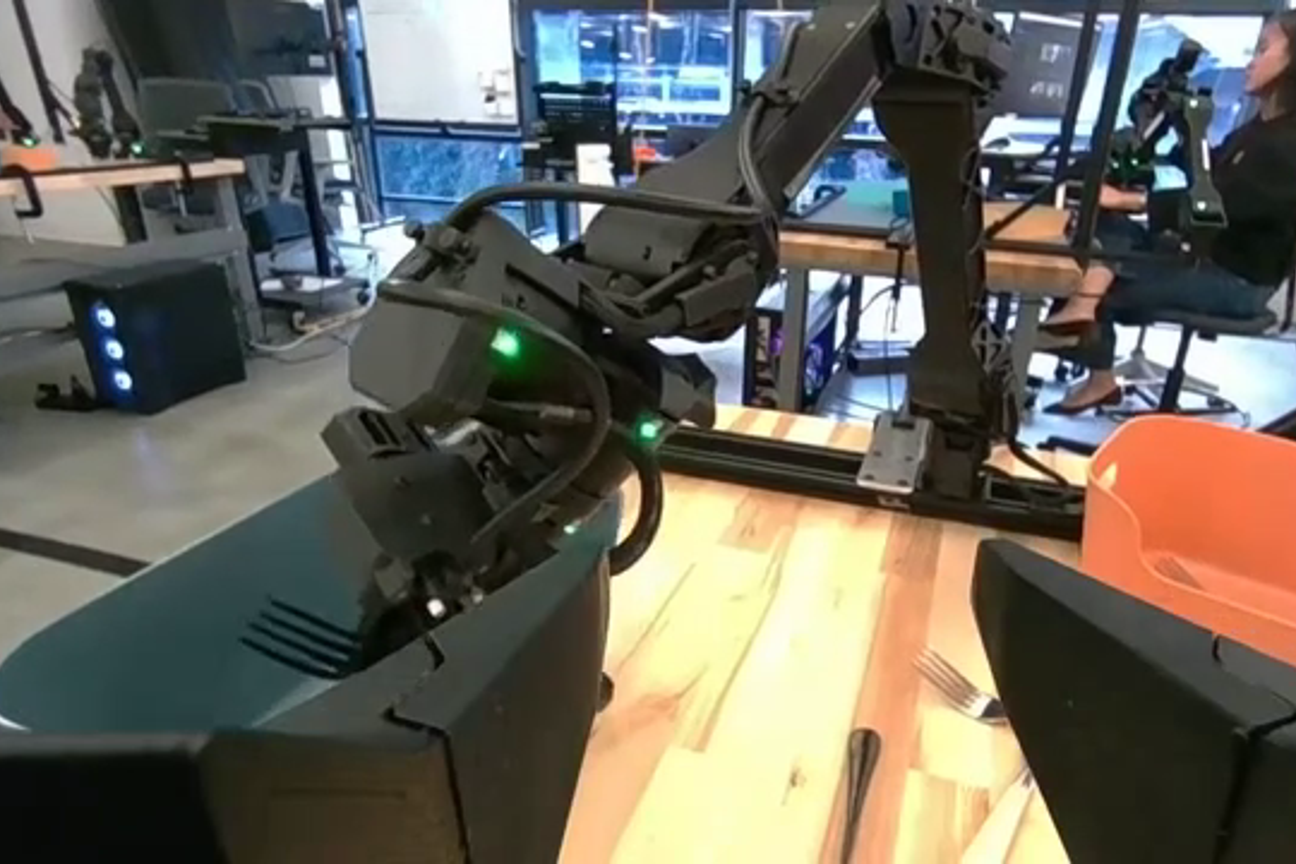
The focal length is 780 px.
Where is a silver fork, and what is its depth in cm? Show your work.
Position in the image: (966, 697)
Edges: (918, 660), (998, 721)
Span in pixels = sqrt((998 - 918)^2 + (721 - 660)^2) = 101 px
True span: about 6.0 cm
Depth = focal length * true span / span in pixels = 780 * 6.0 / 101 = 46.3 cm
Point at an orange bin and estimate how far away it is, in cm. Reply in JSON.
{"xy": [1292, 541], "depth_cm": 55.3}
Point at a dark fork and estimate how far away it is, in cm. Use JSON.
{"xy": [294, 637], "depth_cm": 44.0}
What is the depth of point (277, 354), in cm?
322.5
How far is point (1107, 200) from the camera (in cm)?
224.5
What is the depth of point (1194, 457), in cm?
58.0
